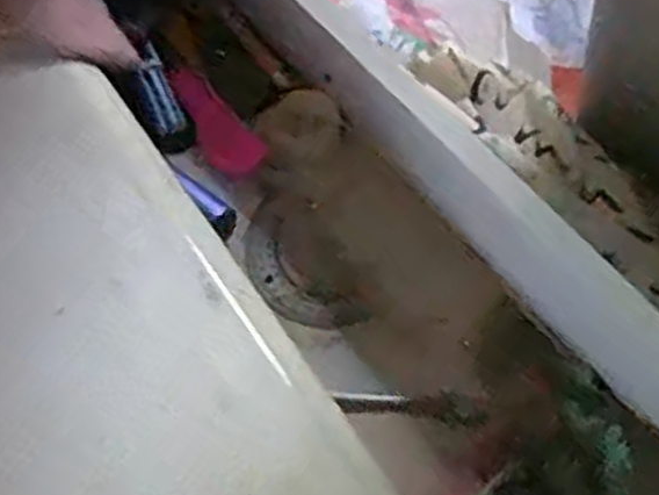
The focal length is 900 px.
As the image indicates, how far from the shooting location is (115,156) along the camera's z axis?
0.429m

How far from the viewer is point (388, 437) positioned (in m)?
0.461

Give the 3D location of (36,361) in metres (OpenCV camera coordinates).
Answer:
(-0.122, 0.048, 0.381)

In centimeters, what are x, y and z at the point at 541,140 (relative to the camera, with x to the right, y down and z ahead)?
(18.1, -9.1, 75.6)

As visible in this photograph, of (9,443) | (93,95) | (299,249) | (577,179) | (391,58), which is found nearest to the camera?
(9,443)

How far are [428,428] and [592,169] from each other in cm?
35.2

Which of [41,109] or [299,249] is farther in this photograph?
[299,249]

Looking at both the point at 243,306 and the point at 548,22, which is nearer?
the point at 243,306

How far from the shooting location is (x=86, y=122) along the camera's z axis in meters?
0.441

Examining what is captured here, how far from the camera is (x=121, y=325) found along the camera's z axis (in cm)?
38.8

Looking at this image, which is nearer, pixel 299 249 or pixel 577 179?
pixel 299 249

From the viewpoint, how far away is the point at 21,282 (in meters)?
0.402

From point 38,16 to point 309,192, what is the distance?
172 mm

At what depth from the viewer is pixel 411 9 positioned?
1077 mm

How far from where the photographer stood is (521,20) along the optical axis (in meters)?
1.164

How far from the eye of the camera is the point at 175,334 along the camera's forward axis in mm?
387

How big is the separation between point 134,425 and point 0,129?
170 mm

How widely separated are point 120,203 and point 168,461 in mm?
120

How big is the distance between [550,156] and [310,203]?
11.98 inches

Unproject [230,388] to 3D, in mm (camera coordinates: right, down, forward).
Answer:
(-41, 59, 379)

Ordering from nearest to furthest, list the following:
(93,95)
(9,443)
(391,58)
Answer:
(9,443) < (93,95) < (391,58)

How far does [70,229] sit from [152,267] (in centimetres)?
4.6

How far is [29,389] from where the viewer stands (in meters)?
0.375
